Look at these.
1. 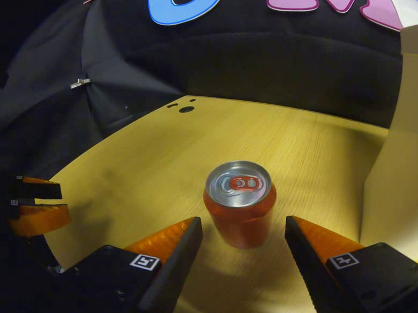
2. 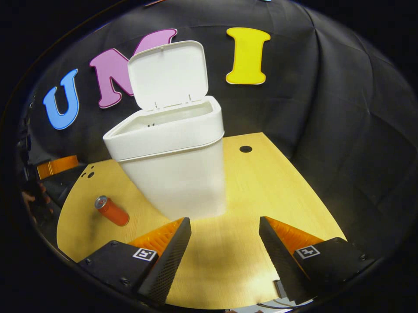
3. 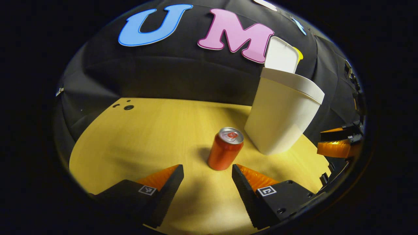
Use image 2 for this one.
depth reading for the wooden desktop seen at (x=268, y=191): 38.2 cm
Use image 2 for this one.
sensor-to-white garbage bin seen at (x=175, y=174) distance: 22.8 cm
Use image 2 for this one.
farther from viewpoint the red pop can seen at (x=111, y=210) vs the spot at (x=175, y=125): The red pop can seen at (x=111, y=210)
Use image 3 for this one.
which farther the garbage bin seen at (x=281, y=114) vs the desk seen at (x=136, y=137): The desk
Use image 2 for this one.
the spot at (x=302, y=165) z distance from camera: 63.6 cm
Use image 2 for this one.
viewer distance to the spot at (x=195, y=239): 28.7 cm
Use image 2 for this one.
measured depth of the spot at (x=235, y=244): 26.0 cm
